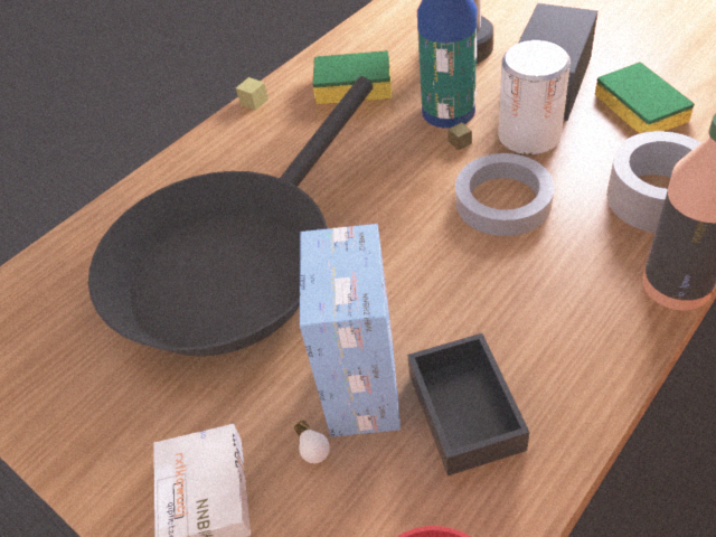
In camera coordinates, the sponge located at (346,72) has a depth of 94 cm.
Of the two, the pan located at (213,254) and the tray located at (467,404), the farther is the pan.
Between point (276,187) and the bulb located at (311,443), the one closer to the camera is the bulb located at (311,443).
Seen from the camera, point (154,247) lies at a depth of 81 cm.
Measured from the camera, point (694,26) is 99 cm away.
